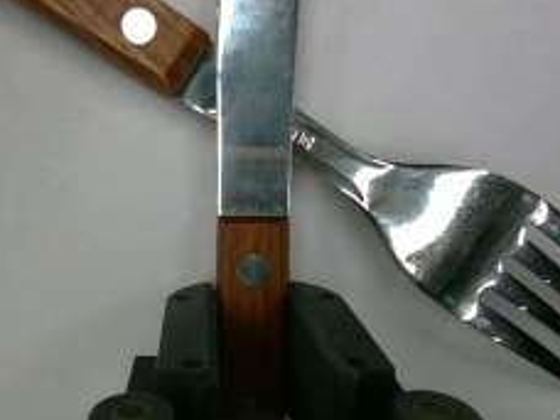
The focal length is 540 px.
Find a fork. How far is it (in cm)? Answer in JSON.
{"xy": [453, 214], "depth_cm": 9.2}
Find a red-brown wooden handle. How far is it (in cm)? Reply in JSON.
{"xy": [160, 60], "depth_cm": 9.3}
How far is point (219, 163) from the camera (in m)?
0.086
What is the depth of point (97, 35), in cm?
9.4
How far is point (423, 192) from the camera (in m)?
0.093
